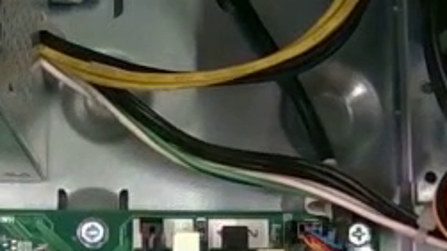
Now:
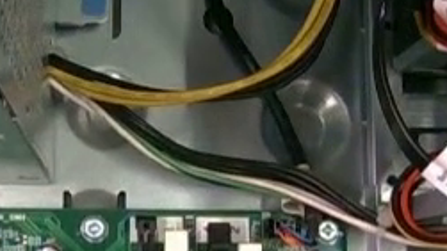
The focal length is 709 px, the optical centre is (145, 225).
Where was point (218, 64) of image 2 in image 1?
[231, 48]
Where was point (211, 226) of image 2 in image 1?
[225, 230]
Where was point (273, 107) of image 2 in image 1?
[295, 95]
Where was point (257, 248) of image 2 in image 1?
out of view
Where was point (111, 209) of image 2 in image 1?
[112, 210]
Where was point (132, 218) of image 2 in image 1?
[136, 220]
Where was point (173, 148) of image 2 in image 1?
[183, 140]
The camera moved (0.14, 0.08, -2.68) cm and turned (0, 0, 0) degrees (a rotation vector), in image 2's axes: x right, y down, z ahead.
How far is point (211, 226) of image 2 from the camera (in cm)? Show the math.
In image 1: (225, 230)
Lens distortion: small
Without the rotation = (225, 230) rotated by (0, 0, 0) degrees = (225, 230)
Shift in x = 225 − 211 = 14 px
Pixels from centre = 225 − 145 = 80 px
Depth = (focal length × move right − pixels from centre × move ahead) / shift = (709 × 0.14 − 80 × (-2.68)) / 14 = (99.26 − (-214.4)) / 14 = 313.66 / 14 = 22.4 cm
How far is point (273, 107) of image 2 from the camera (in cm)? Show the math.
In image 1: (295, 95)
Lens distortion: small
Without the rotation = (295, 95) rotated by (0, 0, 0) degrees = (295, 95)
Shift in x = 295 − 273 = 22 px
Pixels from centre = 295 − 145 = 150 px
Depth = (focal length × move right − pixels from centre × move ahead) / shift = (709 × 0.14 − 150 × (-2.68)) / 22 = (99.26 − (-402)) / 22 = 501.26 / 22 = 22.8 cm
